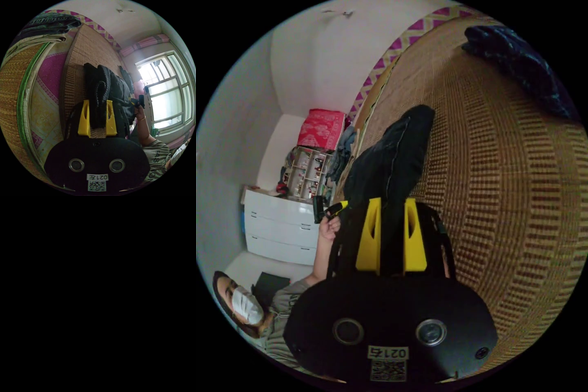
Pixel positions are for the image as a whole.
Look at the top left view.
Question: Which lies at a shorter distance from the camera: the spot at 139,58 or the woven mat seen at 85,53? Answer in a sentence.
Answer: Looking at the spot at 139,58 and the woven mat seen at 85,53, the camera sits closer to the woven mat seen at 85,53.

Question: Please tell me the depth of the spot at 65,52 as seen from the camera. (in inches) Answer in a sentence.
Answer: The z-distance from the camera to the spot at 65,52 is 7.1in.

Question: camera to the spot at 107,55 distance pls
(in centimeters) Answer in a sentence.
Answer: The camera sees the spot at 107,55 at a depth of 55.1cm.

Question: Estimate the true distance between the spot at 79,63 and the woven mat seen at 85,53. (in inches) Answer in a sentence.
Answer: The spot at 79,63 and the woven mat seen at 85,53 sit about 4.9in from each other.

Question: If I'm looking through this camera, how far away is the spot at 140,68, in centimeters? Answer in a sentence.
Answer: Along the camera's viewing axis, the spot at 140,68 is 133.0cm out.

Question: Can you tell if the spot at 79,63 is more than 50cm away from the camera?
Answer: No.

